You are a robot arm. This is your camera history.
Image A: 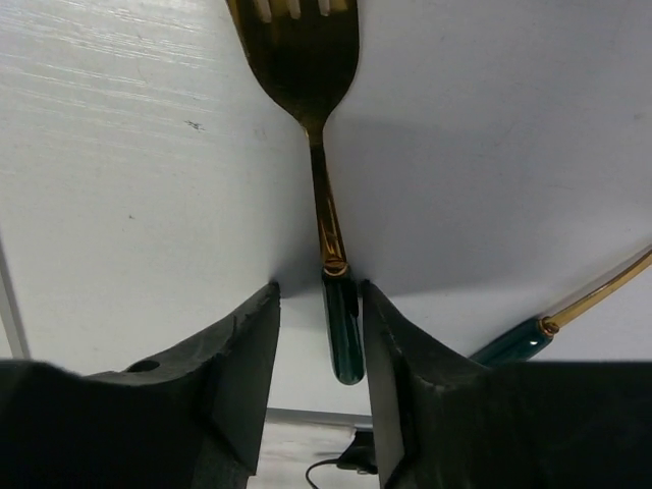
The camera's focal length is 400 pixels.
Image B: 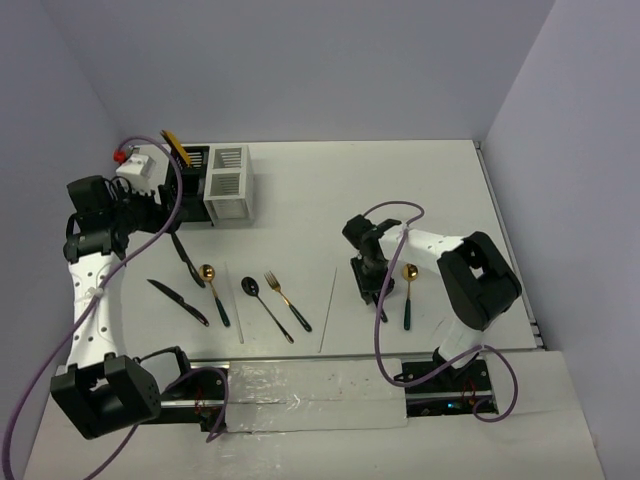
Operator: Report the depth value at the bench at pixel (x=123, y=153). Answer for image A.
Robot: 10.2 centimeters
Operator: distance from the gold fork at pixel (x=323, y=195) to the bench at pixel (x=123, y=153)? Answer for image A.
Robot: 5.3 centimeters
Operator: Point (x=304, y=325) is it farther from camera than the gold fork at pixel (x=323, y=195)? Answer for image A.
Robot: Yep
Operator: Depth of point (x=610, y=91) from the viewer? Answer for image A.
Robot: 8.8 centimeters
